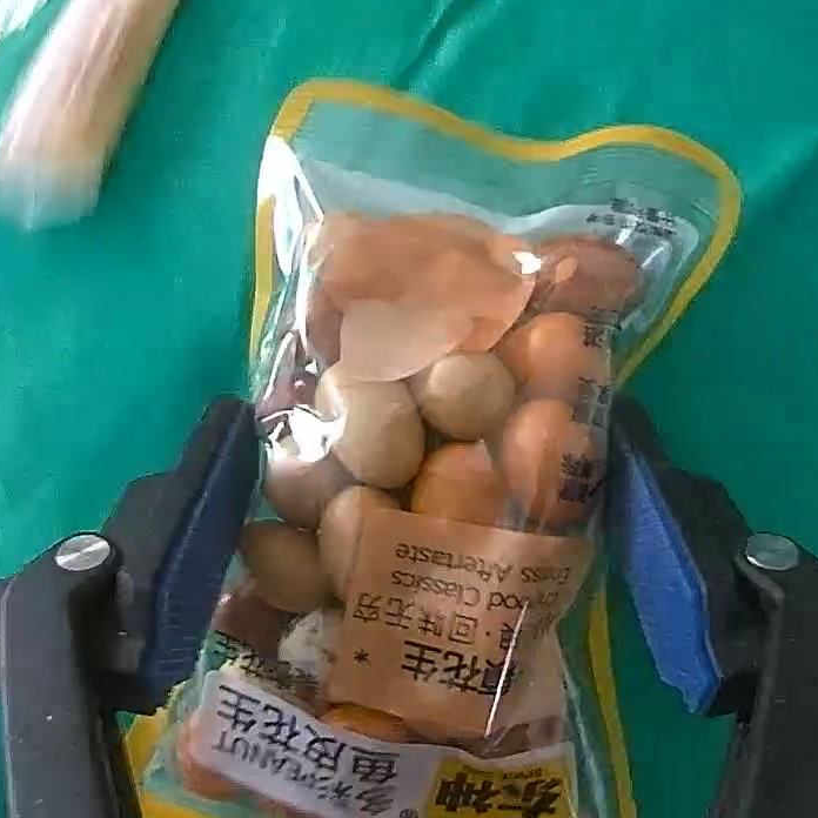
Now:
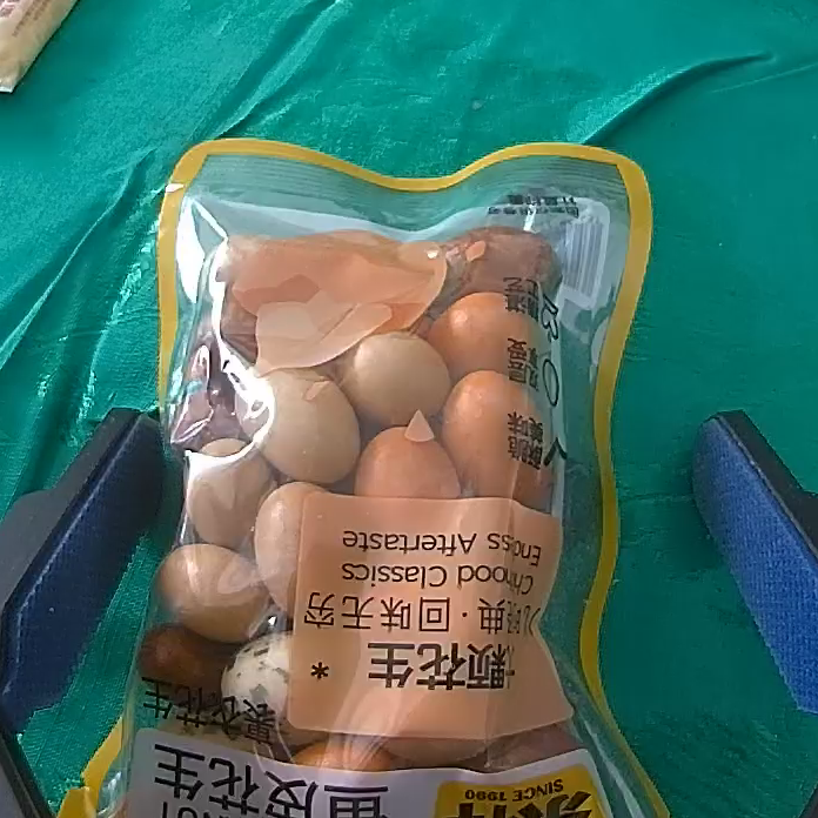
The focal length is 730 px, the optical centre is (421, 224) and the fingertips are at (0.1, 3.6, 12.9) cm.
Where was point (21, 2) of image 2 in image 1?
[95, 69]
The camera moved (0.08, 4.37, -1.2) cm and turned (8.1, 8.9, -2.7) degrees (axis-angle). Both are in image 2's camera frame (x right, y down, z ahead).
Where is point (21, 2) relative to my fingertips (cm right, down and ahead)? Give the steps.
Same point in image 1: (95, 69)
Lens distortion: too large to triangulate
Depth: about 18.0 cm
Right of the camera: about -11.5 cm
Down from the camera: about -6.4 cm
From the fingertips = (right, down, depth) - fingertips = (-11.5, -6.4, 18.0) - (0.1, 3.6, 12.9) = (-11.6, -10.0, 5.1) cm
Between the fingers? no
